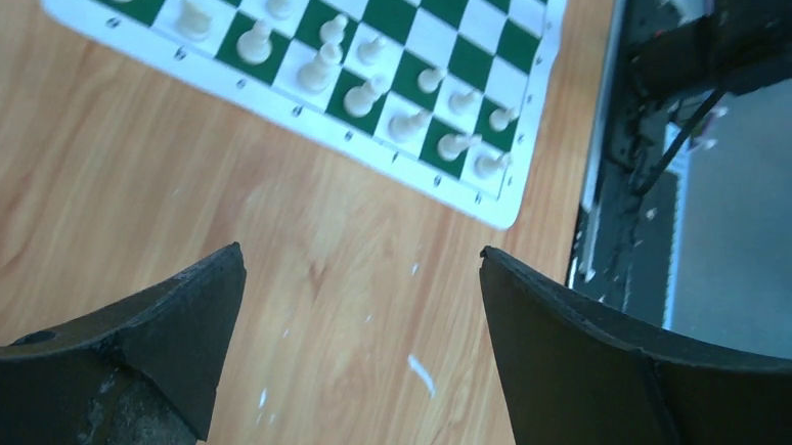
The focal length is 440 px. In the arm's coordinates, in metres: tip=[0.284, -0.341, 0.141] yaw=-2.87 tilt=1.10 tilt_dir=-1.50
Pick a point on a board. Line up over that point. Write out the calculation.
Board: at (465, 10)
Going straight down, the gripper lands at: (284, 265)
Gap right in the image ≈ 0.133 m
Gap up in the image ≈ 0.202 m
Image right, in the arm's axes = (cos(yaw), sin(yaw)) = (cos(-2.87), sin(-2.87)) = (-0.963, -0.268)
Image up, in the arm's axes = (-sin(yaw), cos(yaw)) = (0.268, -0.963)
Move = gap right × image right + gap up × image up = 0.133 × (-0.963, -0.268) + 0.202 × (0.268, -0.963) = (-0.074, -0.230) m
Goal = tip + move = (0.284, -0.341) + (-0.074, -0.230) = (0.210, -0.571) m
Distance to move = √((-0.074)² + (-0.230)²) = 0.242 m
Lined up before the move (within 0.02 m)? 0.242 ≥ 0.02, so no
